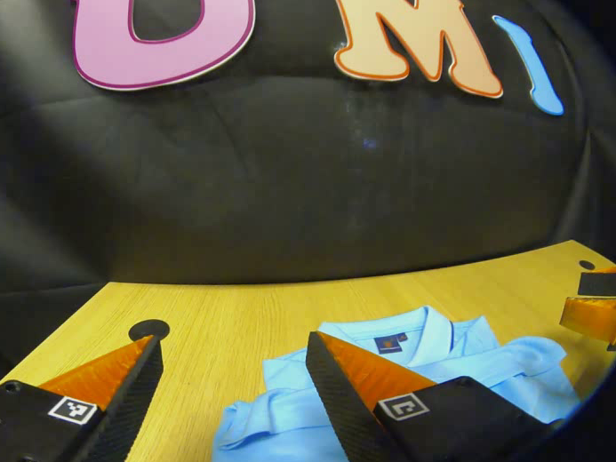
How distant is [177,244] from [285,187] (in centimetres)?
17.2

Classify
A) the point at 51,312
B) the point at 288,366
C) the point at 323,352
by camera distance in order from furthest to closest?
the point at 51,312 → the point at 288,366 → the point at 323,352

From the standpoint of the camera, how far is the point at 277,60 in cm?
29.2

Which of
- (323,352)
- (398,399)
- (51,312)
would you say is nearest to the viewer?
(398,399)

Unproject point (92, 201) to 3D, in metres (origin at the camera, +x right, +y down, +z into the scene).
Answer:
(-0.293, -0.047, 0.309)

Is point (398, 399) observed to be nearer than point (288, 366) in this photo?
Yes

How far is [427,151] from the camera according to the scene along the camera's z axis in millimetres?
362

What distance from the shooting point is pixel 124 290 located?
34.6 centimetres

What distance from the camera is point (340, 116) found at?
1.085ft

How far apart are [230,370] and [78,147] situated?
1.230 feet

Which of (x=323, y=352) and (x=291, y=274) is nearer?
(x=323, y=352)

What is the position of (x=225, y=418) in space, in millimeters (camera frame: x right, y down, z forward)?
(-52, 170, 172)

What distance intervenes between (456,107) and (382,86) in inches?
5.02

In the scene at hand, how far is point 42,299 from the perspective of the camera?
0.307 meters

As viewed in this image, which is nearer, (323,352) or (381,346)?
(323,352)

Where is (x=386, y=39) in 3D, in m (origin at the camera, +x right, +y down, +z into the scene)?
(0.131, -0.289, 0.298)

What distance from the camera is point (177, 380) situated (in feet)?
0.667

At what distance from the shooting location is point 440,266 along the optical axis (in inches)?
17.27

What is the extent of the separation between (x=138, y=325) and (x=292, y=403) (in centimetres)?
20.7

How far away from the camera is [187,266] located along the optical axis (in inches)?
14.65

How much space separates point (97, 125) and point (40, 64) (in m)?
0.188

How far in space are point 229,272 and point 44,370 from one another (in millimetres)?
288

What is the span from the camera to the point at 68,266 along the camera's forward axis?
0.324 m
